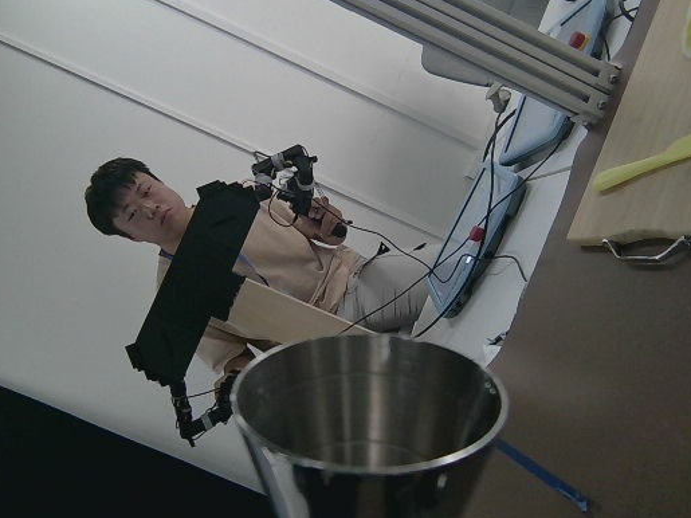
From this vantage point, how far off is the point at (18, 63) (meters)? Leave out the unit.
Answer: 2.442
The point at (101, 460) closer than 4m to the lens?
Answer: Yes.
